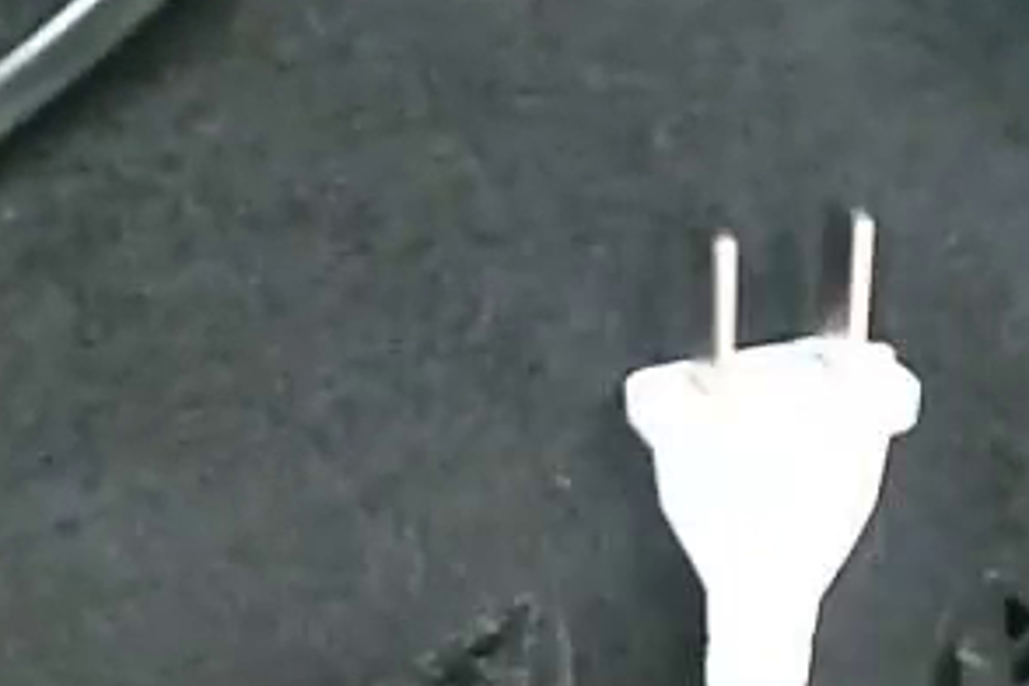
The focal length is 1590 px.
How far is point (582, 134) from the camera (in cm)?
13.8
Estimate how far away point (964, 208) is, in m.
0.154
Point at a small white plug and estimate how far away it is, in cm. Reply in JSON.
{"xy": [764, 435], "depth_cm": 14.0}
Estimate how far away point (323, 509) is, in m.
0.144
